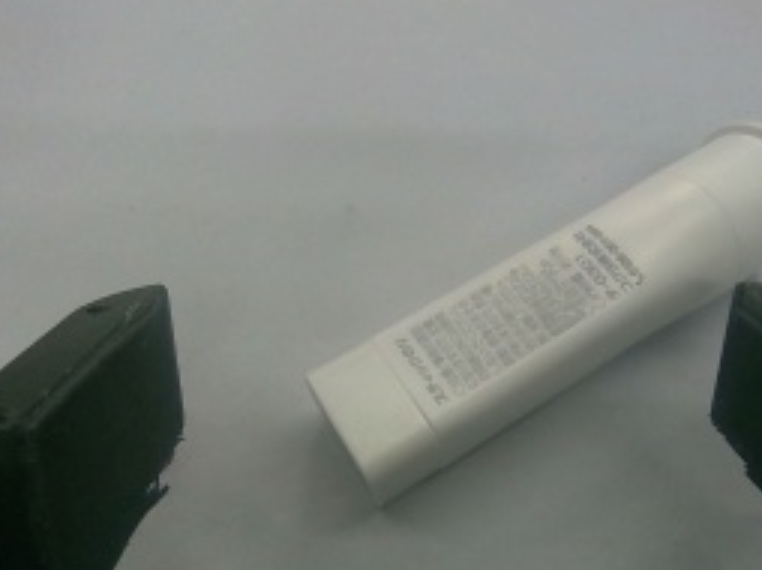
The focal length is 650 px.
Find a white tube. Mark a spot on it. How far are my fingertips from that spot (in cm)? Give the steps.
Where the fingertips would meet: at (452, 358), depth ≈ 11.2 cm
White tube: at (475, 358), depth ≈ 9.5 cm
Ahead = object depth − fingertip depth = 9.5 − 11.2 = -1.7 cm
Right of the fingertips ≈ 0.2 cm
Down from the fingertips ≈ -0.1 cm
Straight-line distance = √(ahead² + right² + down²) = √((-1.7)² + 0.2² + (-0.1)²) = 1.7 cm
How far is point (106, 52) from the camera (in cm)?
15.5
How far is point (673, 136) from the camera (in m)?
0.141
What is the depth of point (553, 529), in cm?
10.4
